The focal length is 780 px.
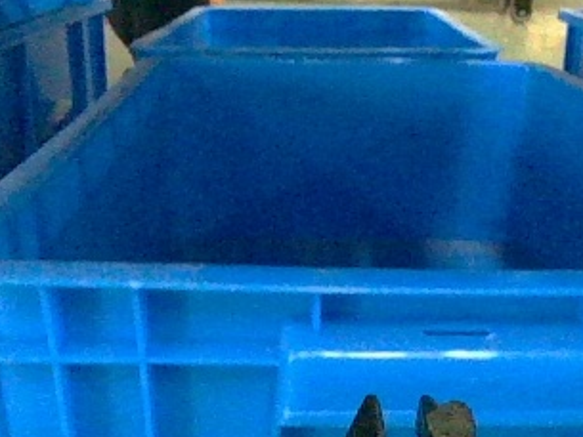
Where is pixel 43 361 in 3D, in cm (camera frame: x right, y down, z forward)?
(-7.2, 4.2, 22.6)

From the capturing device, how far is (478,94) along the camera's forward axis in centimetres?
61.0

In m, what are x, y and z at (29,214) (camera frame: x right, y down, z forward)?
(-0.095, -0.001, 0.288)

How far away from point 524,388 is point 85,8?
82.6 cm

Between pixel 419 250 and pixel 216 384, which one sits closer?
pixel 216 384

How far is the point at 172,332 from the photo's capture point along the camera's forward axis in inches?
8.91

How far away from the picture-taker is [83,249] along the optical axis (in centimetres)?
35.9

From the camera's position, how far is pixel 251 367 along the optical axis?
23.0 cm

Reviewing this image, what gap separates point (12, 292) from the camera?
0.733 ft

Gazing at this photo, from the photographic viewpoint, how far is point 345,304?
22.1 cm

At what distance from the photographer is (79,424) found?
0.239 metres

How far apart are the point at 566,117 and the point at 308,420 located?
38.0 cm

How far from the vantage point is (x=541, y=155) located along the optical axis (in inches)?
22.50

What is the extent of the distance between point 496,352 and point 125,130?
0.307 meters

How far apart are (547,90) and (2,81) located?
0.461 meters

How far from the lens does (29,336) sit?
0.752 ft

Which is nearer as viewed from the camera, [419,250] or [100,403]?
[100,403]

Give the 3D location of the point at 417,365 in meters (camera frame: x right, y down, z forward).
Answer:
(0.036, 0.042, 0.216)

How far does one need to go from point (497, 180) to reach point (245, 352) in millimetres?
445

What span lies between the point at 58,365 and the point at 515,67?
476 mm
